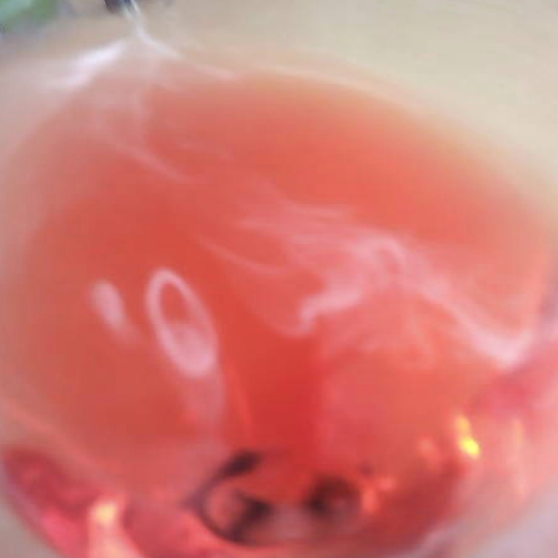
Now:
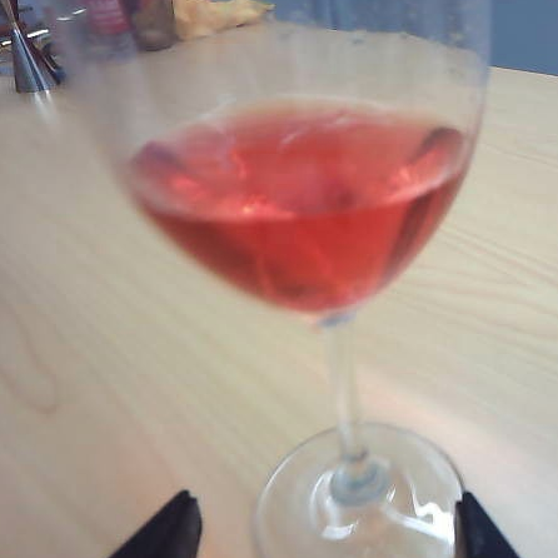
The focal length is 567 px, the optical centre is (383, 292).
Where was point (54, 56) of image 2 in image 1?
out of view
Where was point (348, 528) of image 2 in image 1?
out of view
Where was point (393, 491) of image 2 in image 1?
out of view
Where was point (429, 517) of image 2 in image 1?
out of view
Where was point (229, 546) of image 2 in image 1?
out of view
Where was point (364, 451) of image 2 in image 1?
out of view
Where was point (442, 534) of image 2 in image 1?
out of view
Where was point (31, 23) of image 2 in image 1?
out of view
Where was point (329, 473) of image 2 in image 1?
out of view
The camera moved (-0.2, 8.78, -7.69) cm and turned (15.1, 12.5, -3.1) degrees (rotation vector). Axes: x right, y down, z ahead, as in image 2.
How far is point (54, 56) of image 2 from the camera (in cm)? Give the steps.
In image 1: out of view, so can't triangulate
Depth by eye ≈ 74.7 cm
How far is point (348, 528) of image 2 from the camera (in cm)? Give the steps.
In image 1: out of view, so can't triangulate
Depth by eye ≈ 19.3 cm
